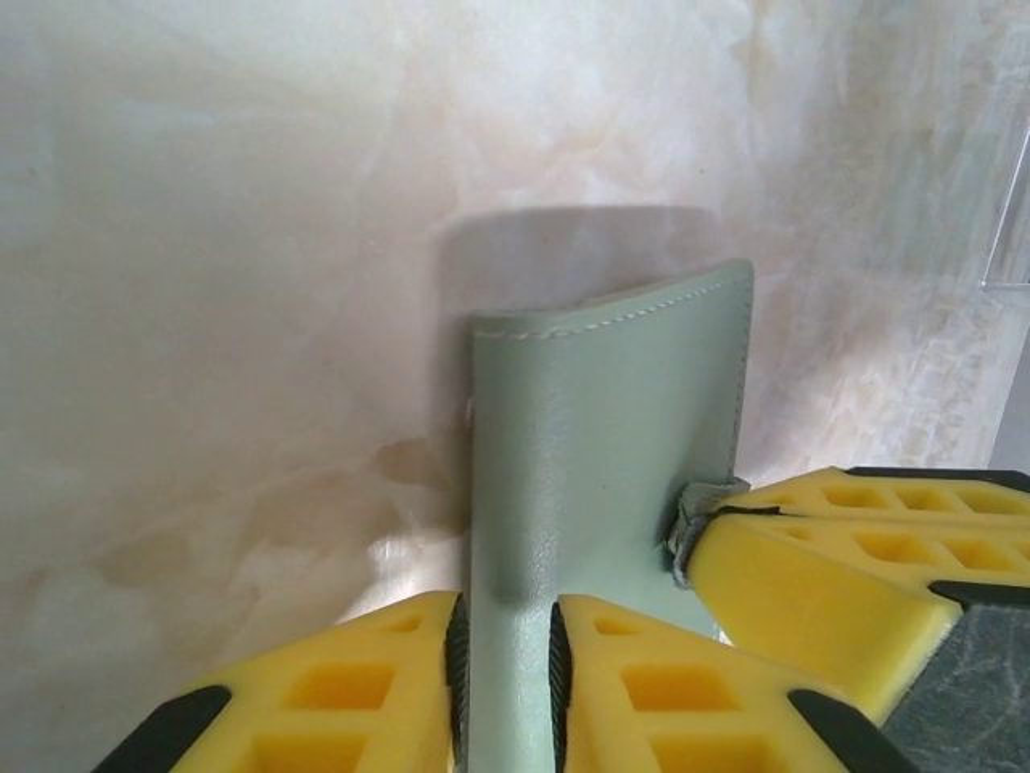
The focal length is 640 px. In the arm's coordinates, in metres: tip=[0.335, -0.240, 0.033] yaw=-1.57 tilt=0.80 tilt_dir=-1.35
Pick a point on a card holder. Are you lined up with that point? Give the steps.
Card holder: pixel (604, 437)
Going straight down, the gripper lands at: (474, 600)
Error right in the image ≈ 0.023 m
Error up in the image ≈ 0.022 m
Image right, in the arm's axes = (cos(yaw), sin(yaw)) = (cos(-1.57), sin(-1.57)) = (0.001, -1.000)
Image up, in the arm's axes = (-sin(yaw), cos(yaw)) = (1.000, 0.001)
Move = error right · image right + error up · image up = 0.023 · (0.001, -1.000) + 0.022 · (1.000, 0.001) = (0.022, -0.023) m
New position = tip + move = (0.335, -0.240) + (0.022, -0.023) = (0.357, -0.263) m
Distance to move = √(0.022² + (-0.023)²) = 0.032 m
Lined up (within 0.02 m)? 0.032 ≥ 0.02, so no
